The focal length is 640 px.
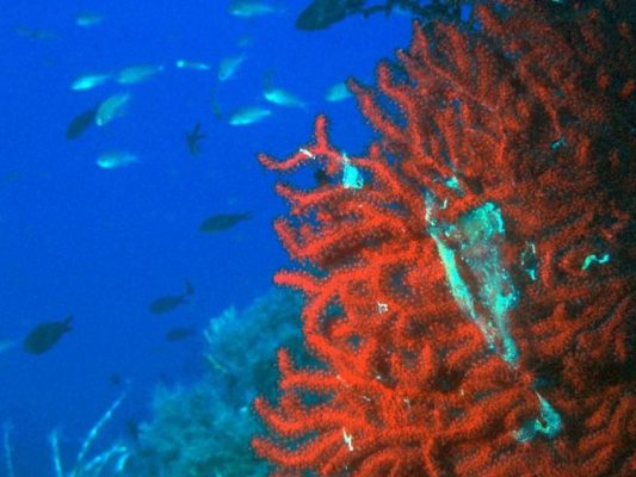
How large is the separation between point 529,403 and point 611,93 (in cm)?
157

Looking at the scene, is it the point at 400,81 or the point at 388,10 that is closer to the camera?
the point at 400,81

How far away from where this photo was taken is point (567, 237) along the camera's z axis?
2.69m

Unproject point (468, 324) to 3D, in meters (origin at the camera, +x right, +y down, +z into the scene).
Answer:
(0.65, 0.38, 2.74)

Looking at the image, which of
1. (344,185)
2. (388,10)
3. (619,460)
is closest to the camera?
(619,460)

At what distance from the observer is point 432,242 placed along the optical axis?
9.37ft

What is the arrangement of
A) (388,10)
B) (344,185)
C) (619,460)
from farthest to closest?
(388,10), (344,185), (619,460)

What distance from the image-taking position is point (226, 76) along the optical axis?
14002 millimetres

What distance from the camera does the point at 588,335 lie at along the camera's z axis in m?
2.54

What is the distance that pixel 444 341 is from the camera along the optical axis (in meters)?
2.79

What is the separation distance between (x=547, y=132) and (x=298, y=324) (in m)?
5.26

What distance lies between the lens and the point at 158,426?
7927 mm

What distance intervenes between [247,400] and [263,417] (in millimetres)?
4231

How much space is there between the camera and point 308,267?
3358 mm

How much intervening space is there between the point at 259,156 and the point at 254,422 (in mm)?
3852

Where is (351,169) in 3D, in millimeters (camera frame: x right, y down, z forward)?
(166, -332, 3112)

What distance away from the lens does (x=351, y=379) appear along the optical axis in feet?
9.41

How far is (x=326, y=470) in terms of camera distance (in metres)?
2.97

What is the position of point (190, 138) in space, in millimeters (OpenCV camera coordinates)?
(-2163, -1721, 11507)

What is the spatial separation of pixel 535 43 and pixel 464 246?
1249 millimetres

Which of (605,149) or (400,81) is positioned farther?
(400,81)

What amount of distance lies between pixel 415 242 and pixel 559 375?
0.85 m

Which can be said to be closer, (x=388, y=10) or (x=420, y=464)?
(x=420, y=464)
